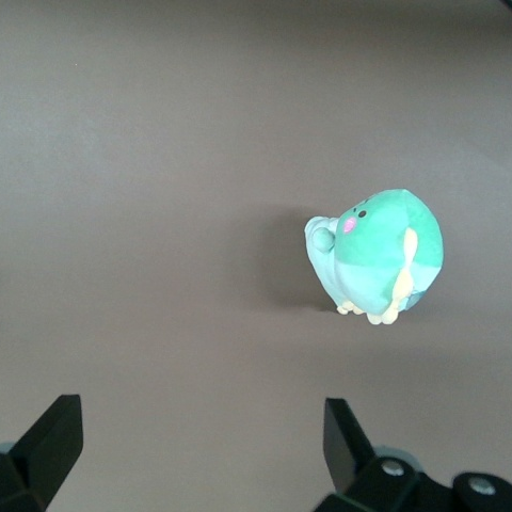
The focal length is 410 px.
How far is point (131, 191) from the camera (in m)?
0.547
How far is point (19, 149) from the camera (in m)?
0.539
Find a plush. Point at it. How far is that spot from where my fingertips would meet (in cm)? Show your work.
Where the fingertips would meet: at (206, 407), depth ~ 16.4 cm
Plush: at (374, 256), depth ~ 38.6 cm
Forward = object depth - fingertip depth = 38.6 - 16.4 = 22.2 cm
Right of the fingertips ~ 14.3 cm
Down from the fingertips ~ -6.1 cm
Distance = sqrt(forward**2 + right**2 + down**2) = sqrt(22.2**2 + 14.3**2 + (-6.1)**2) = 27.1 cm
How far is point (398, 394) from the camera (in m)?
0.581
